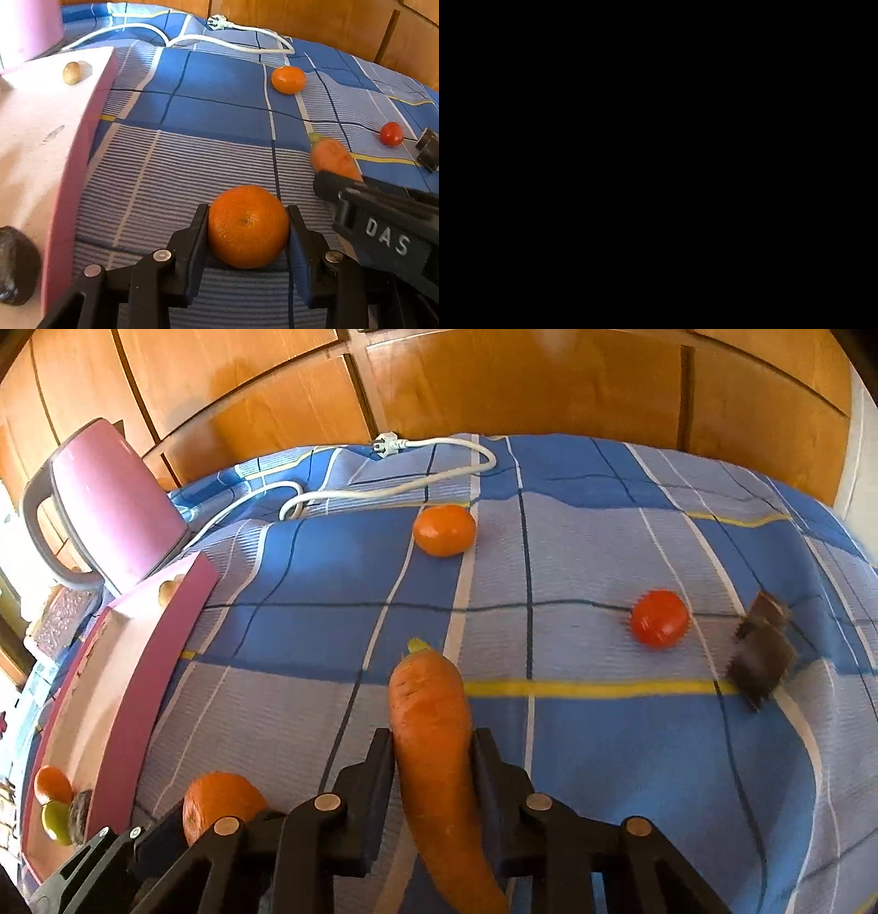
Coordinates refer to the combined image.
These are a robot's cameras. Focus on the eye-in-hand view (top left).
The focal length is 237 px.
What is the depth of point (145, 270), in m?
0.065
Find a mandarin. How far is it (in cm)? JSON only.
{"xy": [248, 226], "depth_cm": 9.8}
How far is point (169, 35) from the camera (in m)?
0.349
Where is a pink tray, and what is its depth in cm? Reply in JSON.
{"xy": [68, 158], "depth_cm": 10.2}
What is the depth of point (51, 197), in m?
0.110
